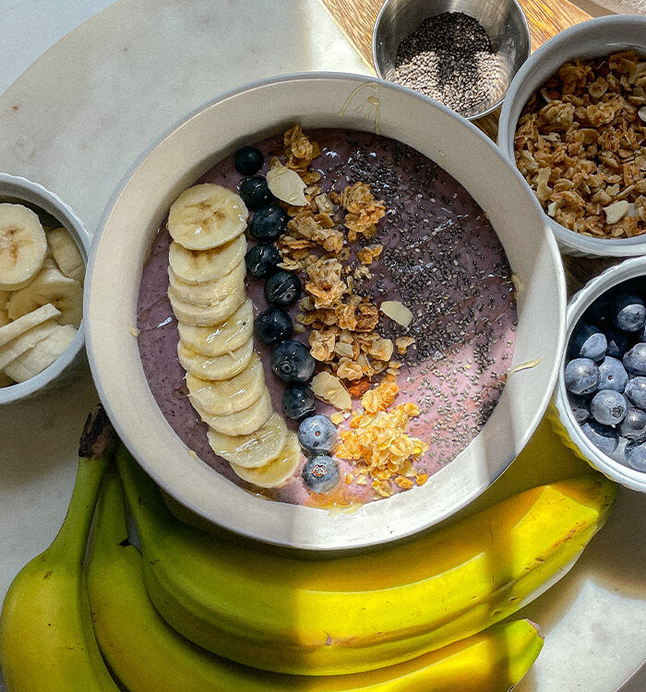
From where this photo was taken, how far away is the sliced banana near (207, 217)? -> 43.9 cm.
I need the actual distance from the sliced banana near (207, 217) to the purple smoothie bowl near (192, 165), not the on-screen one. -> 2.0 cm.
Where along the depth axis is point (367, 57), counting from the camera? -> 47.6 cm.
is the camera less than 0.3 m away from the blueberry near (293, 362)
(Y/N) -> N.
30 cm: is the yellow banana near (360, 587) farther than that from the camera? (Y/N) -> Y.
